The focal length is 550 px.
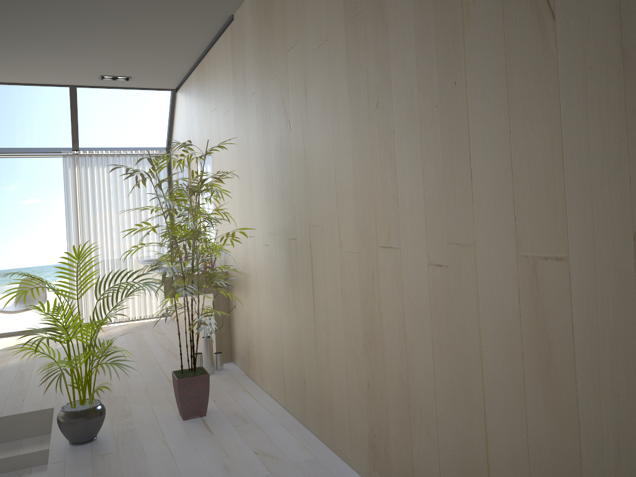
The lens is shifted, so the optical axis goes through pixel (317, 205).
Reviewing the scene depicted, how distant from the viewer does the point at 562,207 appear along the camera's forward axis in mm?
1443

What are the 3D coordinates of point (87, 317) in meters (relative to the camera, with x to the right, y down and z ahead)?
(-2.72, 1.32, 6.49)

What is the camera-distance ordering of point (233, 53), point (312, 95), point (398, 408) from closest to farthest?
point (398, 408)
point (312, 95)
point (233, 53)

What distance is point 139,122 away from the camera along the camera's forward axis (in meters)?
16.5

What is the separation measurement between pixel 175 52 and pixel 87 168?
2.30 metres

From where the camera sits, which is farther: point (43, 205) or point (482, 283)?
point (43, 205)

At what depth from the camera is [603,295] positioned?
134 centimetres

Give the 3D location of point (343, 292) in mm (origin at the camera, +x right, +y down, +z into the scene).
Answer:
(124, 418, 2652)

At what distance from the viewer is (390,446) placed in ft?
7.60

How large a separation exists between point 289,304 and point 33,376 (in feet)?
8.68

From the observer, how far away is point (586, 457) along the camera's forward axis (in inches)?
55.6

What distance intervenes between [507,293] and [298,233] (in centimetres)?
166

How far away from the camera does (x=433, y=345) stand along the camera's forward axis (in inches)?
78.7

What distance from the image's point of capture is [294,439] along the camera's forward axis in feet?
9.92

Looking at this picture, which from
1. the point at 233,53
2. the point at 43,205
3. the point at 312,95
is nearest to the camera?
the point at 312,95

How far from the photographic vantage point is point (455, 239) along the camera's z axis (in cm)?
185

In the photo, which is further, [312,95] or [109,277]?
[109,277]

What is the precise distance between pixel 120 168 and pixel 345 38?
16.1ft

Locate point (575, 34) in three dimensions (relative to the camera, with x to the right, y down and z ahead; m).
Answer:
(0.65, -0.43, 1.38)

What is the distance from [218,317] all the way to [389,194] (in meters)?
2.83

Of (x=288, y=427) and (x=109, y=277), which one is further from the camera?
(x=109, y=277)

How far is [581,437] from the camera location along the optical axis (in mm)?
1423

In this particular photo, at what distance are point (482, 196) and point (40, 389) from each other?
388 cm
